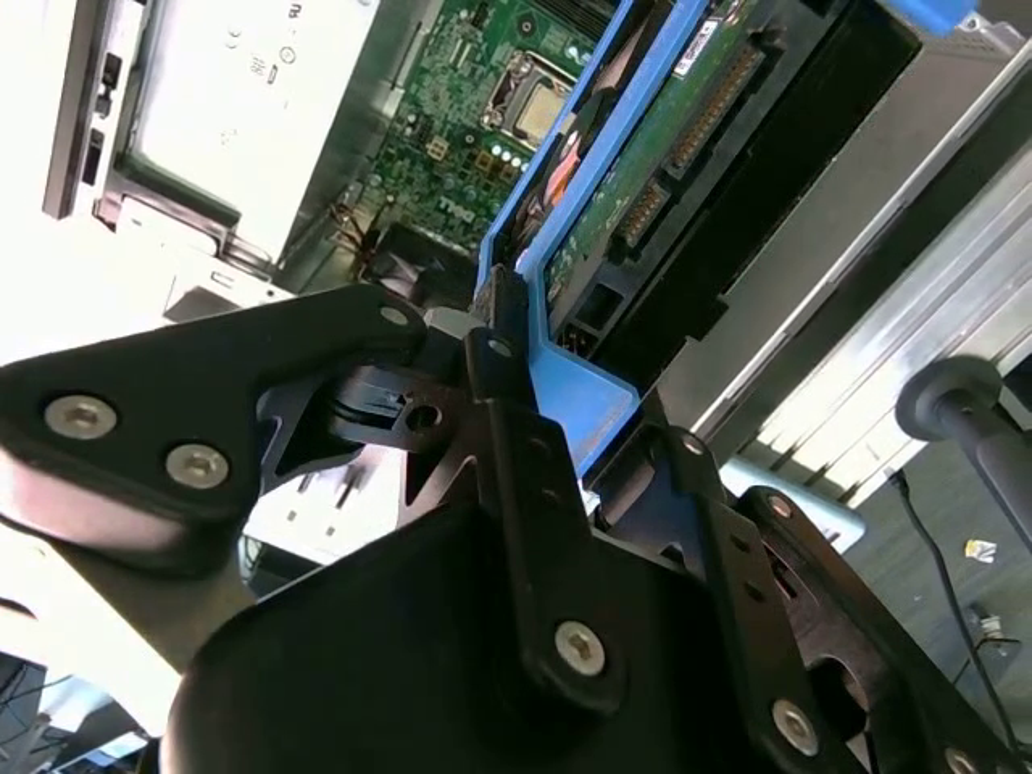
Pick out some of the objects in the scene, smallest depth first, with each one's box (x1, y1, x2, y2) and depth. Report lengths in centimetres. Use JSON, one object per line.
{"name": "green circuit board", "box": [545, 0, 763, 306], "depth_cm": 11.9}
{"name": "green circuit board", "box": [356, 0, 593, 255], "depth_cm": 39.8}

